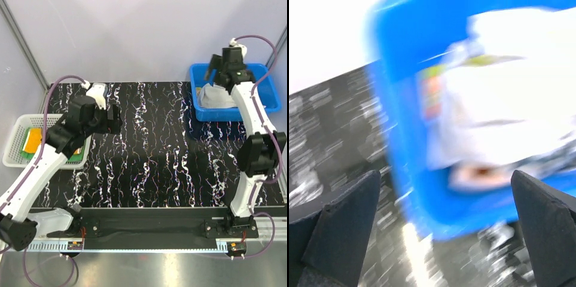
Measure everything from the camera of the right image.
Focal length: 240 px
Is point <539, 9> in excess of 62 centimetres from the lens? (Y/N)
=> N.
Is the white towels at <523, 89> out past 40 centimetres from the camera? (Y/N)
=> N.
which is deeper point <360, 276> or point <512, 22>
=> Point <360, 276>.
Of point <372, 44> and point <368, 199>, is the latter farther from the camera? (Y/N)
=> N.
